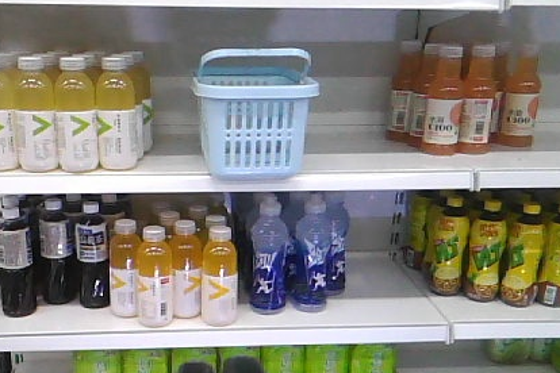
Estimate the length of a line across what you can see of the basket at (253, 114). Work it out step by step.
Actual span ≈ 15.5 cm
Edge pixels: (200, 114), (307, 114)
Apparent span = 307 − 200 = 107 px
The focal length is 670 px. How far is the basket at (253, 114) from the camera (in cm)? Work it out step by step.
Distance from the camera = focal length × actual span / apparent span = 670 × 15.5 / 107 = 97.1 cm
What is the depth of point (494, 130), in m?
1.231
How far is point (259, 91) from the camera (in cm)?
95.1
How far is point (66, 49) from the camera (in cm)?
129.5
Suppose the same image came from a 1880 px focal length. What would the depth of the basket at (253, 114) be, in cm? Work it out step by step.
Distance from the camera = focal length × actual span / apparent span = 1880 × 15.5 / 107 = 272.3 cm
